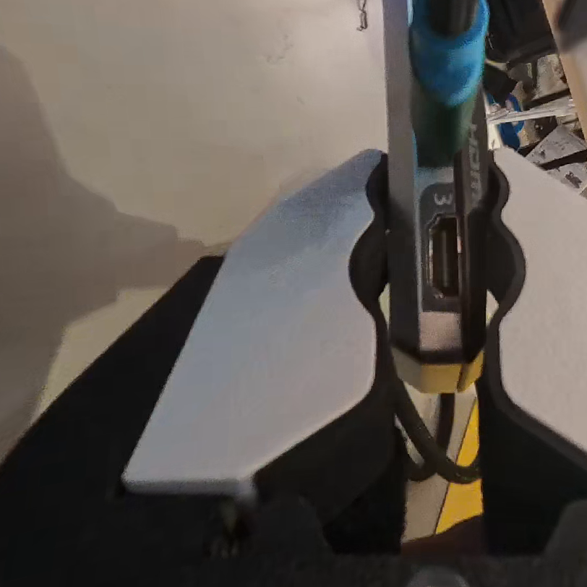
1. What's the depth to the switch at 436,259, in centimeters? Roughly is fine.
The switch at 436,259 sits about 10 centimeters away.
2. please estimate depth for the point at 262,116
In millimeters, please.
255 millimeters, roughly.
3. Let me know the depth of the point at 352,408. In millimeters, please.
About 73 millimeters.
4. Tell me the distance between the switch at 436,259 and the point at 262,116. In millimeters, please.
That's roughly 175 millimeters.
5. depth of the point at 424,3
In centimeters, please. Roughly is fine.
It's 7 centimeters away.
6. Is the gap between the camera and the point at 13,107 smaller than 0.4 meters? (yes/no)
yes
